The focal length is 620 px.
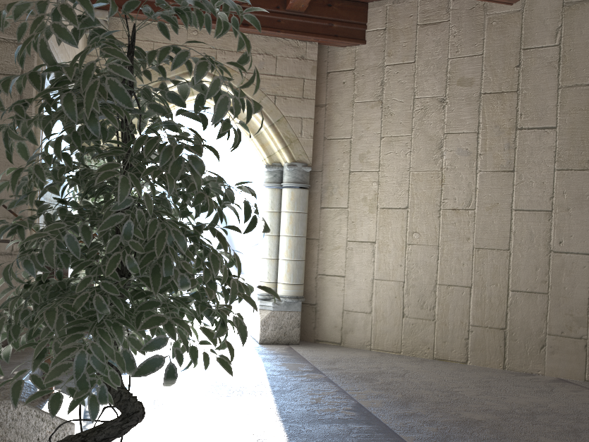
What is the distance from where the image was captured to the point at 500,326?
5.28 metres

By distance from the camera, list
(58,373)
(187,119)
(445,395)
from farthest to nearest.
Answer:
1. (187,119)
2. (445,395)
3. (58,373)

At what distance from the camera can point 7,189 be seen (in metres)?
1.54

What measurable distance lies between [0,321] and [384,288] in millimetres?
4697

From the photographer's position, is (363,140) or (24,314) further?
(363,140)

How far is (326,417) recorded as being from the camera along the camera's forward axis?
11.4ft

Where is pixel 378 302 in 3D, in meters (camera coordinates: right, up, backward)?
(0.80, -0.78, -5.89)

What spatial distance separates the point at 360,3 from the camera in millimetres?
6128

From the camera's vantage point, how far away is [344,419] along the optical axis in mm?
3449

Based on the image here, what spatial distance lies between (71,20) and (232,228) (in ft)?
1.86

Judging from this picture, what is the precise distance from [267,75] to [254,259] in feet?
8.58

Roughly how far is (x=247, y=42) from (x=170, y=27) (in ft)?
15.1

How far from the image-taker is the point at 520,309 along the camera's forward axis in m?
5.20

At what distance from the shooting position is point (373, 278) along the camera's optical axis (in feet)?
19.5

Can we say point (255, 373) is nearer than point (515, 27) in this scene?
Yes

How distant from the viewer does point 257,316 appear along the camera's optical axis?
6.08 metres

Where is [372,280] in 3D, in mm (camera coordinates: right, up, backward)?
(747, -573, -5934)

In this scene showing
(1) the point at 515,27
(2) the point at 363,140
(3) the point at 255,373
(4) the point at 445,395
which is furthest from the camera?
(2) the point at 363,140

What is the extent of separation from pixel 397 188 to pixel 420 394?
2251 mm

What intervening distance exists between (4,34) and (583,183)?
426 centimetres

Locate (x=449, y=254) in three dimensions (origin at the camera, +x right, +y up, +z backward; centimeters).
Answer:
(138, -30, -556)

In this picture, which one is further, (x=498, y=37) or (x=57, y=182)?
(x=498, y=37)

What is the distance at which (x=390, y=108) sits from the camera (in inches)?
234
